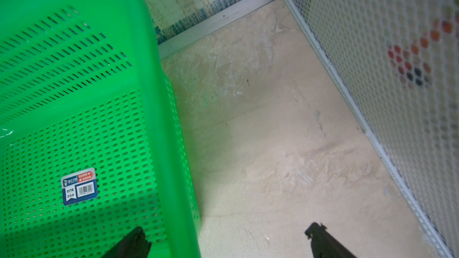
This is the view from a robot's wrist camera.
What's the sideways correction so the jaws line up with the perforated green plastic basket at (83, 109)?
That's 19.5 cm to the left.
In the image, to point at the perforated green plastic basket, up or down for the end effector?
Direction: up.
Tool tip moves 9 cm along its heading. Still short of the perforated green plastic basket afterwards?
Yes.
